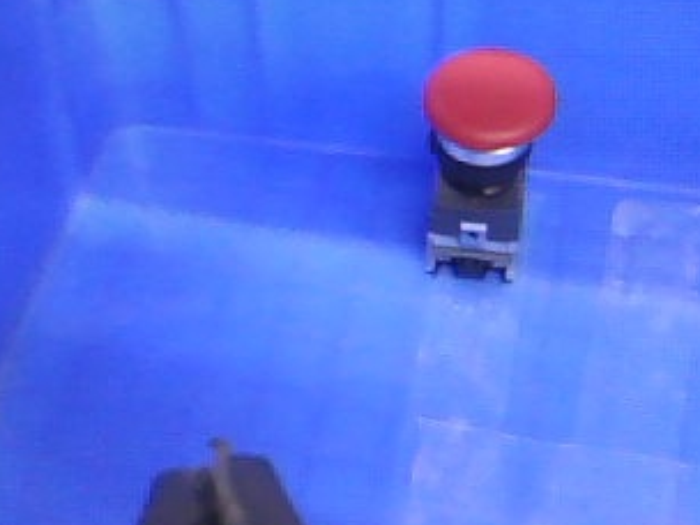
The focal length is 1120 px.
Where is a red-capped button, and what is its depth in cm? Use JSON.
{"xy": [489, 97], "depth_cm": 31.9}
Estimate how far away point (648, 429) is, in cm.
32.7
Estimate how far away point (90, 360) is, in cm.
36.8
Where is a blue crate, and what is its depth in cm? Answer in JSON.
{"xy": [33, 196], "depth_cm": 37.7}
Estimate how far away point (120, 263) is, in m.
0.391
